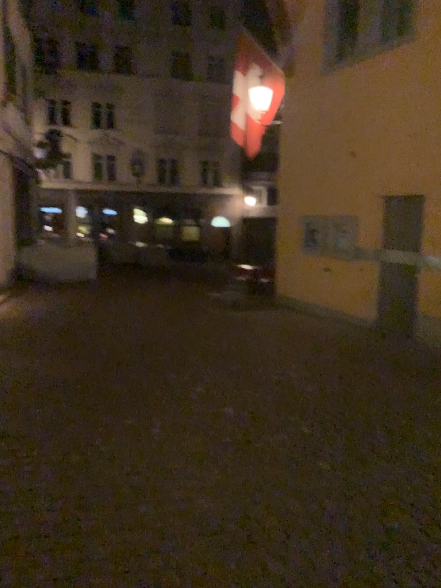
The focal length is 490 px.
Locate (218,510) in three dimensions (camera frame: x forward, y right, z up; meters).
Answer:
(2.76, -0.01, -1.24)

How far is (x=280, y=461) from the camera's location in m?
3.35

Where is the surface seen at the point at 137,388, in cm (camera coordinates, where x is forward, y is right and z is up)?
(474, -78, -96)

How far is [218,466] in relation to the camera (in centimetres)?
326

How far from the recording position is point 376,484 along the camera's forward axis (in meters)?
3.09

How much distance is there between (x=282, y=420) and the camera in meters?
4.07

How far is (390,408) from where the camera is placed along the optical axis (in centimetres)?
444

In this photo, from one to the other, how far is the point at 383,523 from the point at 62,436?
2263 millimetres

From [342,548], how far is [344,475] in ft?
2.52

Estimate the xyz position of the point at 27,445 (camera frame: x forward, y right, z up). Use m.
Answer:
(3.47, -1.35, -1.11)

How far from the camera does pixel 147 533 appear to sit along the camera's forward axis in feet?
8.36

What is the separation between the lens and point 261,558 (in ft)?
7.82

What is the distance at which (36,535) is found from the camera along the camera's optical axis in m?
2.50

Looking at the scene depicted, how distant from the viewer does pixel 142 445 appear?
3.52 meters

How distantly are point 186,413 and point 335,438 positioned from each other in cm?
123
